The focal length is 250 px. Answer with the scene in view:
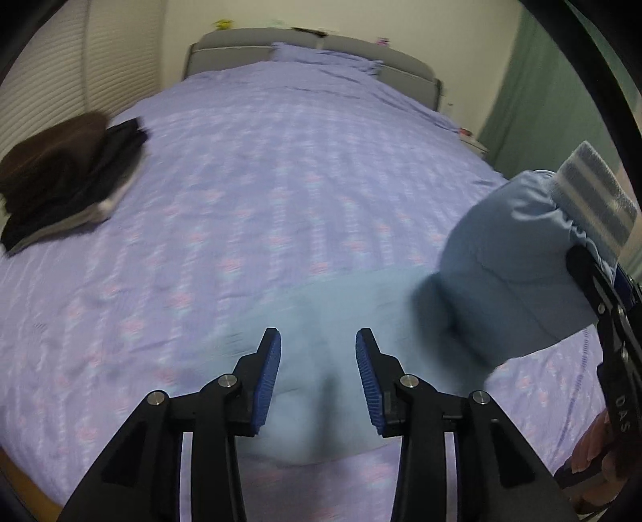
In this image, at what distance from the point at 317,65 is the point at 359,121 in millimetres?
832

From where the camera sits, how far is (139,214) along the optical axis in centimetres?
29.2

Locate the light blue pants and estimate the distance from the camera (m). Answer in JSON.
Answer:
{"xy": [321, 361], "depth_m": 0.211}

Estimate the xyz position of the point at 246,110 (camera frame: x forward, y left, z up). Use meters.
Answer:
(0.603, 0.213, 0.491)

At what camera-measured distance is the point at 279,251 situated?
293 millimetres

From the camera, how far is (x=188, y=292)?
24.4 centimetres

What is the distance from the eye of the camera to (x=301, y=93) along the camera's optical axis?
85.6 cm

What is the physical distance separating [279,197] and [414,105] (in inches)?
53.45

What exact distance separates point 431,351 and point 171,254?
32.1 centimetres

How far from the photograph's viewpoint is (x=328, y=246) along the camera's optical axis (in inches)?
12.20

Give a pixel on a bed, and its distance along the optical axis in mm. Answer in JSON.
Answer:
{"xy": [249, 169], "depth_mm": 394}

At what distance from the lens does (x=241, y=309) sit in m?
0.24

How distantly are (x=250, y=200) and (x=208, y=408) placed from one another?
322 millimetres

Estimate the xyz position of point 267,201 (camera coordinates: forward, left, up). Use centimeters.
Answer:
(34.4, 7.3, 10.4)

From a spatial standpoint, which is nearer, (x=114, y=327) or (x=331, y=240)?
(x=114, y=327)

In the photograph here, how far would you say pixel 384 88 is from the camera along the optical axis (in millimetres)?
1113

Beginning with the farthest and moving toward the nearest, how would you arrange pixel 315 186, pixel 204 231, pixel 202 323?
pixel 315 186, pixel 204 231, pixel 202 323

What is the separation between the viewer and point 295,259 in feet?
0.95
